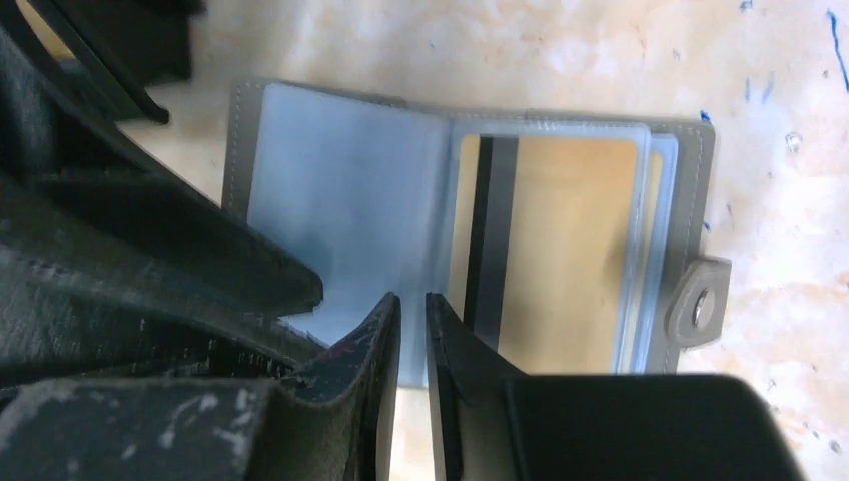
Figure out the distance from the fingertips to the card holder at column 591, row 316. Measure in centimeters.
approximately 5.8 centimeters

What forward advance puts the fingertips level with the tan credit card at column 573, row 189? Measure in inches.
approximately 0.8 inches

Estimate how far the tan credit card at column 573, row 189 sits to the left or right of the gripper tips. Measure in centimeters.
right: 5.1 centimeters

